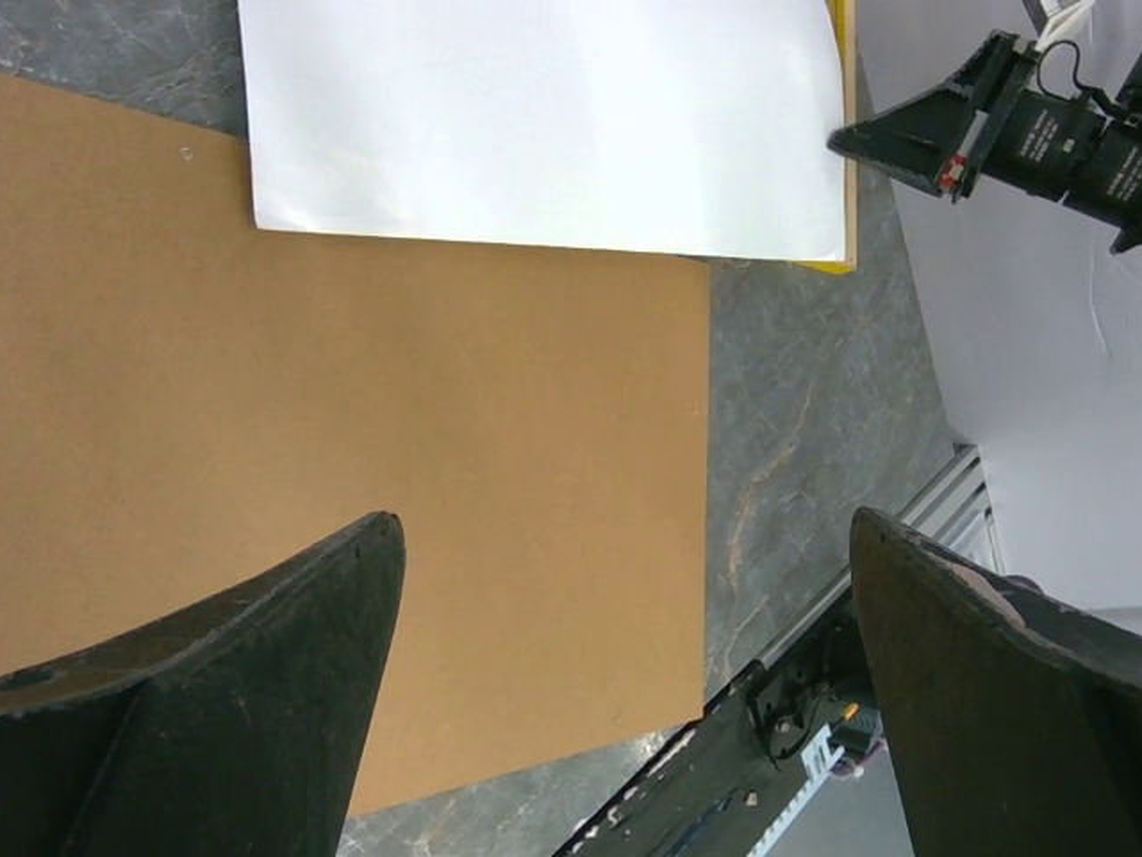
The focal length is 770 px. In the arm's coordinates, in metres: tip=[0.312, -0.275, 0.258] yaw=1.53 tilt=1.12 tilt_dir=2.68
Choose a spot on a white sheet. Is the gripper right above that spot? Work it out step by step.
White sheet: at (566, 124)
Going straight down, the gripper lands at: (261, 511)
Gap right in the image ≈ 0.153 m
Gap up in the image ≈ 0.219 m
Image right, in the arm's axes = (cos(yaw), sin(yaw)) = (cos(1.53), sin(1.53)) = (0.041, 0.999)
Image up, in the arm's axes = (-sin(yaw), cos(yaw)) = (-0.999, 0.041)
Move = gap right · image right + gap up · image up = 0.153 · (0.041, 0.999) + 0.219 · (-0.999, 0.041) = (-0.213, 0.162) m
New position = tip + move = (0.312, -0.275) + (-0.213, 0.162) = (0.099, -0.113) m
Distance to move = √((-0.213)² + 0.162²) = 0.268 m
Lined up (within 0.02 m)? 0.268 ≥ 0.02, so no
